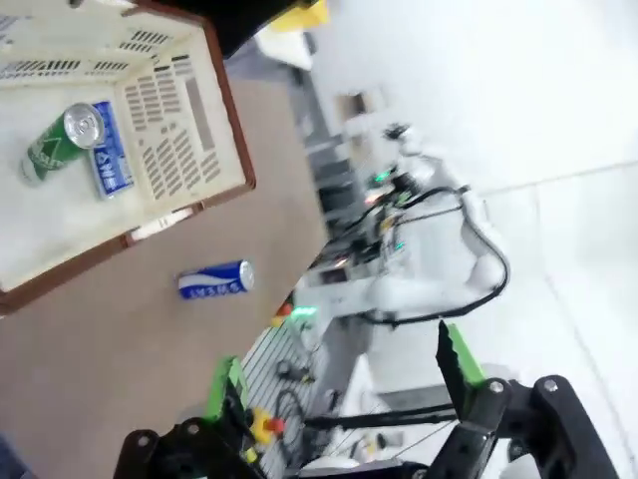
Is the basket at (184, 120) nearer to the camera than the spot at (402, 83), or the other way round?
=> The basket at (184, 120).
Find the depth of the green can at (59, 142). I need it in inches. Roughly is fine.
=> Approx. 11 inches.
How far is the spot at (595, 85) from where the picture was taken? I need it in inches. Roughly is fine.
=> Approx. 112 inches.
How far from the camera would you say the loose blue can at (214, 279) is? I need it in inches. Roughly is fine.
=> Approx. 22 inches.
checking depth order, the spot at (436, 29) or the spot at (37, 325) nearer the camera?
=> The spot at (37, 325).
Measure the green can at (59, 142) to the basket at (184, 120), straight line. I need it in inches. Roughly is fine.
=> Approx. 9 inches.
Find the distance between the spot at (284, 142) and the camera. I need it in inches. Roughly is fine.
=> Approx. 43 inches.
